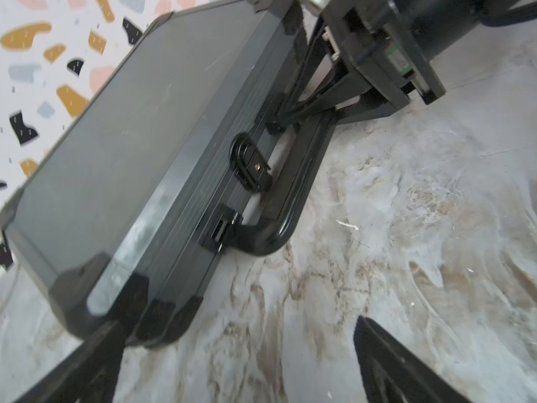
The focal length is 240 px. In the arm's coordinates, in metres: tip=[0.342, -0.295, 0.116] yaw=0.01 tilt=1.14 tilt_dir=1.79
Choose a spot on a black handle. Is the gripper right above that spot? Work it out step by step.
Black handle: at (260, 238)
Going straight down, the gripper lands at: (299, 353)
Gap right in the picture ≈ -0.005 m
Gap up in the picture ≈ 0.060 m
Picture right, in the arm's axes = (cos(yaw), sin(yaw)) = (cos(0.01), sin(0.01)) = (1.000, 0.010)
Picture up, in the arm's axes = (-sin(yaw), cos(yaw)) = (-0.010, 1.000)
Move = gap right * picture right + gap up * picture up = -0.005 * (1.000, 0.010) + 0.060 * (-0.010, 1.000) = (-0.006, 0.060) m
Target = tip + move = (0.342, -0.295) + (-0.006, 0.060) = (0.336, -0.235) m
Distance to move = sqrt((-0.006)^2 + 0.060^2) = 0.060 m
Lined up (within 0.02 m)? 0.060 >= 0.02, so no
